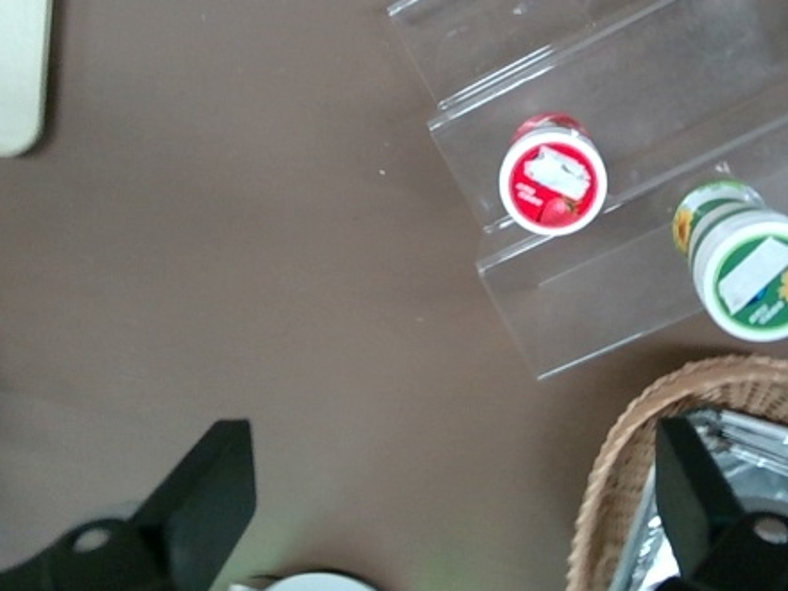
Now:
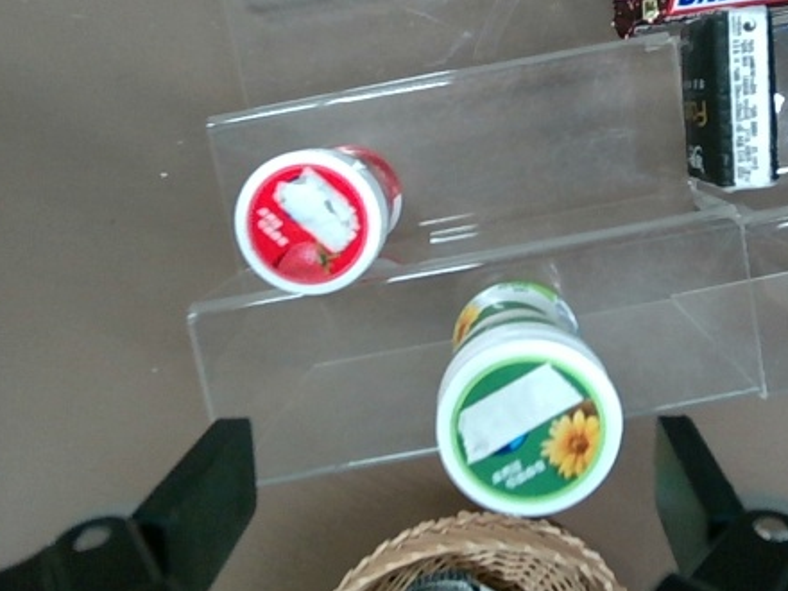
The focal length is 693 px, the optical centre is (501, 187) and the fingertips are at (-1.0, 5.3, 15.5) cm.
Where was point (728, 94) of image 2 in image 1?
out of view
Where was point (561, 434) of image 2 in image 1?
out of view
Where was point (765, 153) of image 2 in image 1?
out of view
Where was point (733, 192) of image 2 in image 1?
out of view
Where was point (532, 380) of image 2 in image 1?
[762, 250]
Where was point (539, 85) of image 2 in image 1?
[674, 21]
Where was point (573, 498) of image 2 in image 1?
out of view
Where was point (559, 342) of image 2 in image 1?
[772, 220]
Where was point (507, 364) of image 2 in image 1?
[742, 245]
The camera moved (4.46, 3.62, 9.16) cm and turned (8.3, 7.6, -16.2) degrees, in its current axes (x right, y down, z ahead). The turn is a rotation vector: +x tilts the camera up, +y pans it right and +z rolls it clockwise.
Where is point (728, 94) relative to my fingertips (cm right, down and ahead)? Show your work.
Match in image 1: out of view, so can't triangulate
Estimated depth ≈ 28.3 cm
Right of the camera = (x - centre x) × depth / focal length = (728 - 501) × 28.3 / 693 = 9.3 cm
Down from the camera = (y - centre y) × depth / focal length = (94 - 187) × 28.3 / 693 = -3.8 cm
From the fingertips = (right, down, depth) - fingertips = (9.3, -3.8, 28.3) - (-1.0, 5.3, 15.5) = (10.3, -9.1, 12.8) cm
Between the fingers? no
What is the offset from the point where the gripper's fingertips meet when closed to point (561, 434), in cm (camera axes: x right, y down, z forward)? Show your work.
Match in image 1: out of view, so can't triangulate
Estimated depth ≈ 20.0 cm
Right of the camera = (x - centre x) × depth / focal length = (561 - 501) × 20.0 / 693 = 1.7 cm
Down from the camera = (y - centre y) × depth / focal length = (434 - 187) × 20.0 / 693 = 7.1 cm
From the fingertips = (right, down, depth) - fingertips = (1.7, 7.1, 20.0) - (-1.0, 5.3, 15.5) = (2.7, 1.8, 4.5) cm
Between the fingers? no
